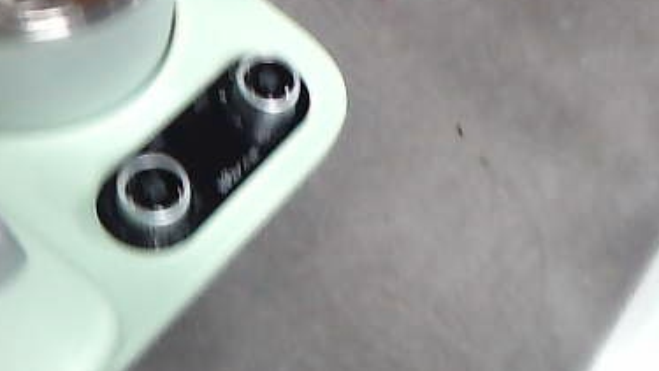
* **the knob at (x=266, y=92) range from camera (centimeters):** 40
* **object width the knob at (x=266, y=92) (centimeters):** 3
